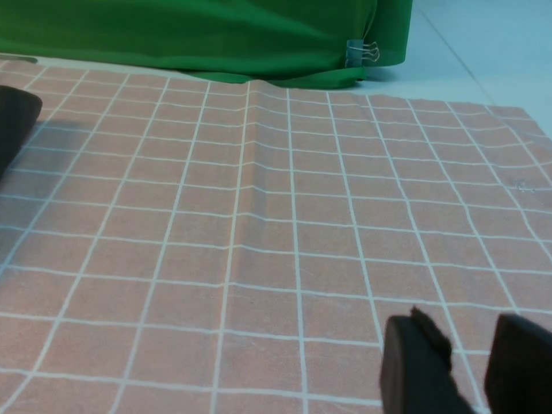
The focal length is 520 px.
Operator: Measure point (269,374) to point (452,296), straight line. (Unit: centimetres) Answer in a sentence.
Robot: Measured in 3D, the distance from point (269,374) to point (452,296) is 13.9cm.
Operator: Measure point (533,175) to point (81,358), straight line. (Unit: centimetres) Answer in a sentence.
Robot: Measured in 3D, the distance from point (533,175) to point (81,358) is 42.6cm.
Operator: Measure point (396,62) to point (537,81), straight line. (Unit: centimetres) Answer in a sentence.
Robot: Measured in 3D, the distance from point (396,62) to point (537,81) is 20.7cm.
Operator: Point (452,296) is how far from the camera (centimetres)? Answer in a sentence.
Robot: Relative to the camera, point (452,296) sits at a depth of 34.8cm.
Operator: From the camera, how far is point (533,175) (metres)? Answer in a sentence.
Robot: The estimated depth of point (533,175) from the camera is 0.500m.
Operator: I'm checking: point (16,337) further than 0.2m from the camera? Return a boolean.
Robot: True
